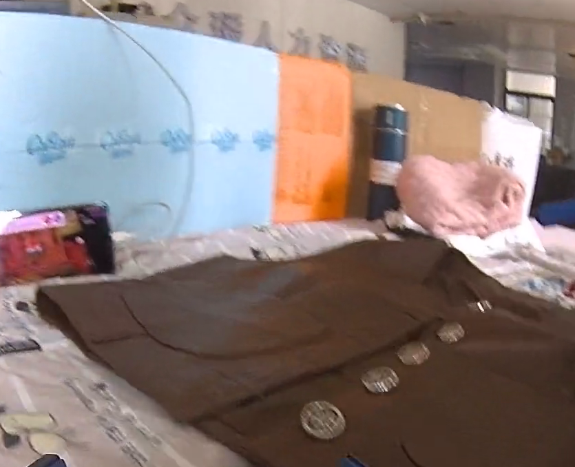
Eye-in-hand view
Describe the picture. A brown garment with shiny round buttons lies on a table with a printed covering, with a lit phone, a dark cylinder, a pink fluffy item and blue, orange and tan panels behind it.
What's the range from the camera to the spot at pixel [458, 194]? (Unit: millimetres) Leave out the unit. 784
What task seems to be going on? Handling or folding a garment
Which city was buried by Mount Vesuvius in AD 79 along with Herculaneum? Pompeii was buried along with Herculaneum.
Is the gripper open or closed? Can't tell; it's barely in view
